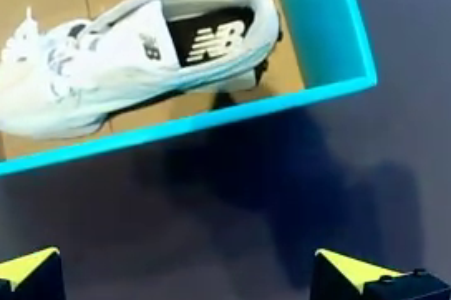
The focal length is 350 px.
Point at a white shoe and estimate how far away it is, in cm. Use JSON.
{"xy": [126, 62], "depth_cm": 25.4}
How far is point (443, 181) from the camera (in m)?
0.364
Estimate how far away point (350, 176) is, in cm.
36.3
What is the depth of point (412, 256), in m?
0.364
